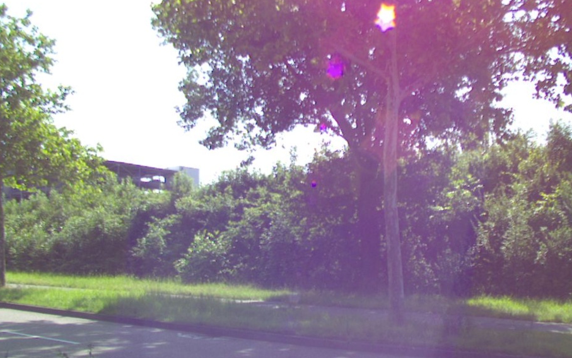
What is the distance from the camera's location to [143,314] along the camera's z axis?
16.0m

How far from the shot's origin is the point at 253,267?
30866 millimetres

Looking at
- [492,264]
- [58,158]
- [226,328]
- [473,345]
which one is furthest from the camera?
[58,158]

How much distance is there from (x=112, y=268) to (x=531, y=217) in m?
25.5

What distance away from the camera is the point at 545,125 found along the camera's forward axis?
27375 mm

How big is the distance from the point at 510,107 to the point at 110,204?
3763 cm

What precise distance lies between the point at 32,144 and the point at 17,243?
25407 mm

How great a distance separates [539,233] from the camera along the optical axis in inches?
872

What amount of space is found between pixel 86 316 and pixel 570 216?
1580cm

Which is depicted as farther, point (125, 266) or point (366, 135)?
point (125, 266)

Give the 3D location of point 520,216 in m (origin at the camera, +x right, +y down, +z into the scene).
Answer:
(7.98, 1.27, 21.26)

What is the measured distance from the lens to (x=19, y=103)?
957 inches

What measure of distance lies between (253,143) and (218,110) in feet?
6.52

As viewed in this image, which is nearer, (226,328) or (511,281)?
(226,328)

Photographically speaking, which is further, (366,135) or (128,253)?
(128,253)

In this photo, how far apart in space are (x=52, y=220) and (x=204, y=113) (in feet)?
105

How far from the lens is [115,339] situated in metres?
12.5

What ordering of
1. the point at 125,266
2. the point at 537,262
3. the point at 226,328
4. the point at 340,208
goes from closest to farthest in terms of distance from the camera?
the point at 226,328 → the point at 537,262 → the point at 340,208 → the point at 125,266

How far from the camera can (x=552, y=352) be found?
9382mm

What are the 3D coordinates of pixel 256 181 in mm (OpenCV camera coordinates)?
(-1847, 183, 40540)

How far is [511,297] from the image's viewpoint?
21097 millimetres

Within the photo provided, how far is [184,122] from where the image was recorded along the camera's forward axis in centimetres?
2681

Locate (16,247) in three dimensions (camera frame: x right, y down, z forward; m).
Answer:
(-20.03, 4.98, 46.87)
